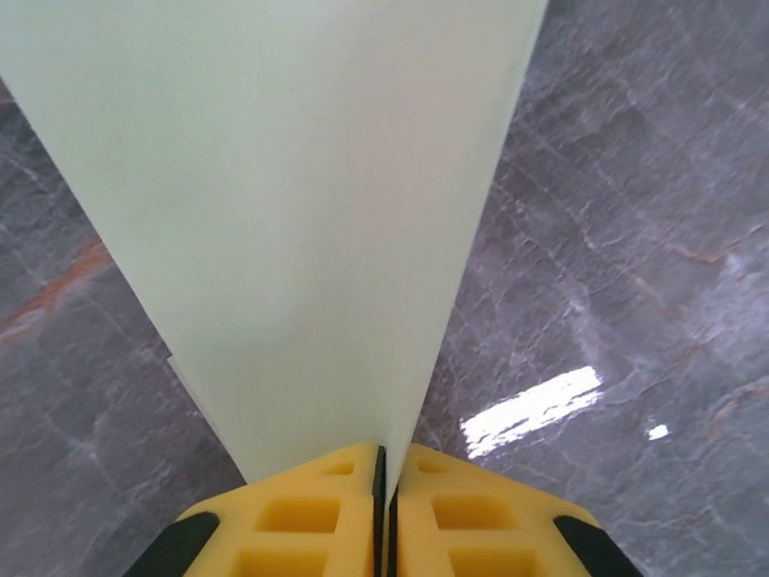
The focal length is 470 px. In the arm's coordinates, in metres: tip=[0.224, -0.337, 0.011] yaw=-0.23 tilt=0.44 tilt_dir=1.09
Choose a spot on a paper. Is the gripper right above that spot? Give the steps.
Paper: pixel (288, 216)
Going straight down, the gripper lands at: (384, 464)
Offset right in the picture ≈ -0.016 m
Offset up in the picture ≈ 0.049 m
Picture right, in the arm's axes = (cos(yaw), sin(yaw)) = (cos(-0.23), sin(-0.23)) = (0.974, -0.228)
Picture up, in the arm's axes = (-sin(yaw), cos(yaw)) = (0.228, 0.974)
Move = offset right * picture right + offset up * picture up = -0.016 * (0.974, -0.228) + 0.049 * (0.228, 0.974) = (-0.004, 0.051) m
Target = tip + move = (0.224, -0.337) + (-0.004, 0.051) = (0.220, -0.286) m
Distance to move = sqrt((-0.004)^2 + 0.051^2) = 0.051 m
Lined up (within 0.02 m)? 0.051 >= 0.02, so no
